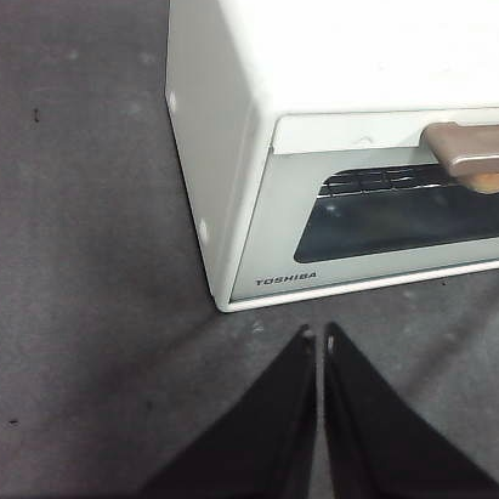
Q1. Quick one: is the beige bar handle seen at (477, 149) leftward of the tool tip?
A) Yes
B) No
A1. B

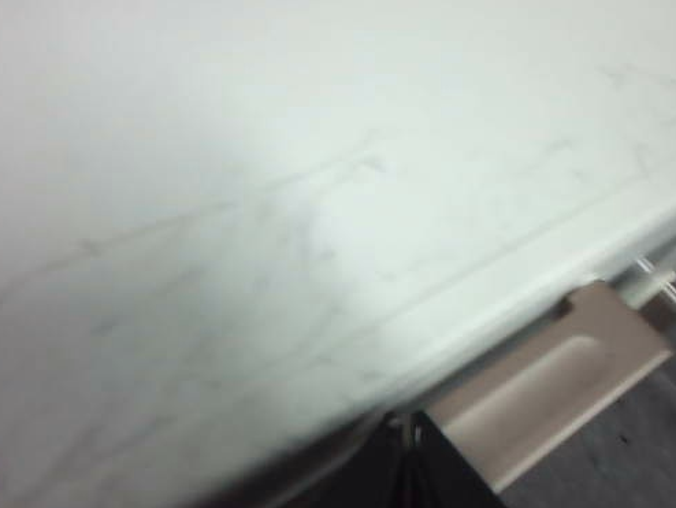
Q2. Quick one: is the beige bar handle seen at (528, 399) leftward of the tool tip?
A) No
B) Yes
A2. A

